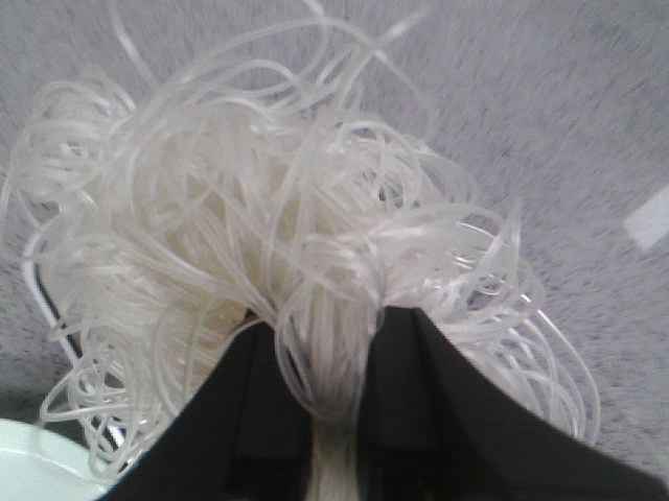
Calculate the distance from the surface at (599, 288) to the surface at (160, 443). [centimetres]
That's roughly 26.4 cm.
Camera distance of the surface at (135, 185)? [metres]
It's about 0.153 m away.
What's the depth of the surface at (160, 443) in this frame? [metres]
Estimated at 0.072 m.
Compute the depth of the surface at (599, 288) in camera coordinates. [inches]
Depth: 10.9 in.
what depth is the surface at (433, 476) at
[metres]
The depth is 0.081 m.
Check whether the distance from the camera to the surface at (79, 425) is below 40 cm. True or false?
true
